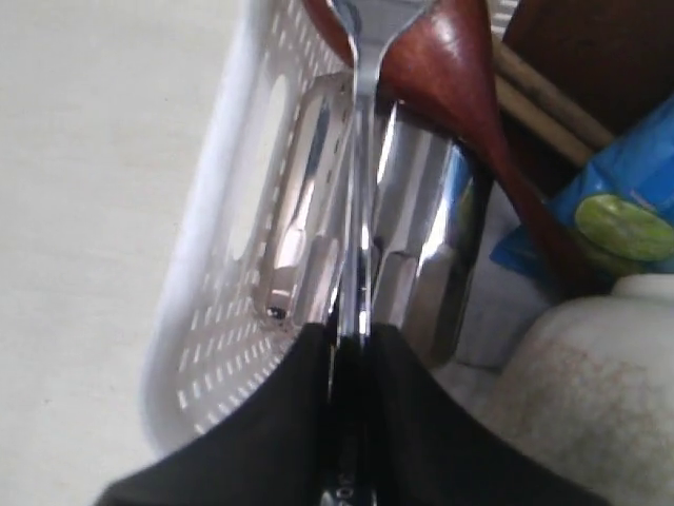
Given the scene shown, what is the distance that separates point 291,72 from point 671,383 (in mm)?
121

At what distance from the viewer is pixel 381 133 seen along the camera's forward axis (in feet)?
0.468

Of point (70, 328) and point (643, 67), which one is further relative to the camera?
point (70, 328)

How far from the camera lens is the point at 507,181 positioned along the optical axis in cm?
13.8

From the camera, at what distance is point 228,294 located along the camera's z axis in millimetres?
148

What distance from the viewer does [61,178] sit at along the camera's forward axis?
0.697ft

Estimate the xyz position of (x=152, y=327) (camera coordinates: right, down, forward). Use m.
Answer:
(-0.072, 0.037, 0.205)

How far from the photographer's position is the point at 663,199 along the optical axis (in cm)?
12.9

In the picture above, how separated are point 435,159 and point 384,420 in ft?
0.262

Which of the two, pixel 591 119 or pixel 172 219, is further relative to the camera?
pixel 172 219

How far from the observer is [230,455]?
0.064m

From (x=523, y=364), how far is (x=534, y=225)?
3.8cm

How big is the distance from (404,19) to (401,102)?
2.8 cm

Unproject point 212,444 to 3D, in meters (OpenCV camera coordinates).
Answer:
(-0.016, 0.027, 0.068)

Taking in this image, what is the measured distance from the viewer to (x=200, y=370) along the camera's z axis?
0.137 m

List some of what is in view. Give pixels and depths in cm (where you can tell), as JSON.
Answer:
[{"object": "chopsticks", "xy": [548, 105], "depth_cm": 14.5}, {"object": "brown plate", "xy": [590, 43], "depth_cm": 12.8}, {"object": "steel fork", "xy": [358, 211]}, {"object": "reddish-brown wooden spoon", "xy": [453, 74], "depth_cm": 12.6}, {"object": "steel cup", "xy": [427, 221], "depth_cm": 14.4}]

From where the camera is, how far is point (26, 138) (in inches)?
8.46

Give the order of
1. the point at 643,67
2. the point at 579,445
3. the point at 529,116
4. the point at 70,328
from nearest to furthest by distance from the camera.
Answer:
the point at 579,445, the point at 643,67, the point at 529,116, the point at 70,328
